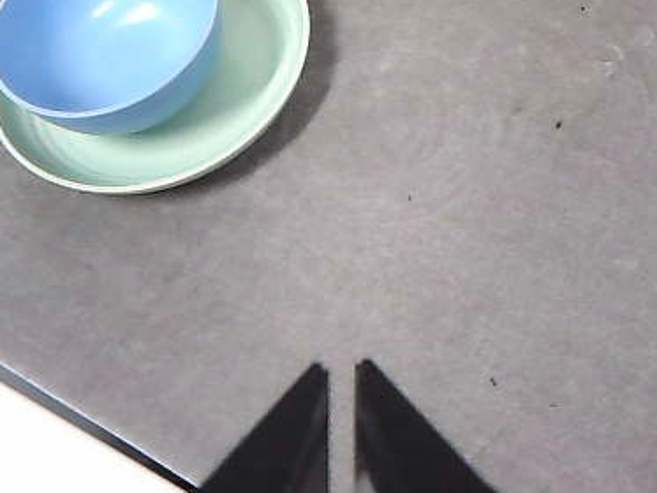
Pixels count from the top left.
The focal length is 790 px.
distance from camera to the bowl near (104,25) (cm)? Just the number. 49.4
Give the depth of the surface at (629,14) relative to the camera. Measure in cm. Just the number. 45.0
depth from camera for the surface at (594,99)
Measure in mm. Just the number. 431
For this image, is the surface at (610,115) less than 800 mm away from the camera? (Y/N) Y.
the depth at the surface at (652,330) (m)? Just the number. 0.376
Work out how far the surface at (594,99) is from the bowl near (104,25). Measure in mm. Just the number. 299
